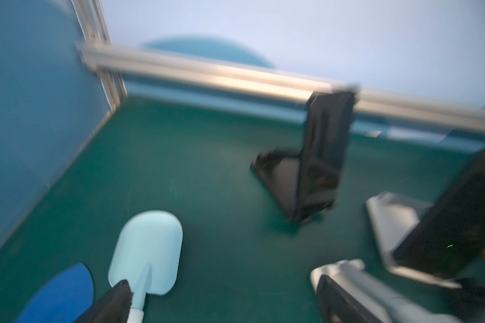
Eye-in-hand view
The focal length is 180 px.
the white stand at (395,210) left or right of hand: right
lateral move to align with the low black stand at (299,177) (centimeters; use signs: + is right): +9.7
forward distance from the jaw tips along the approach axis to the white stand at (395,210) (centimeters): 18.1
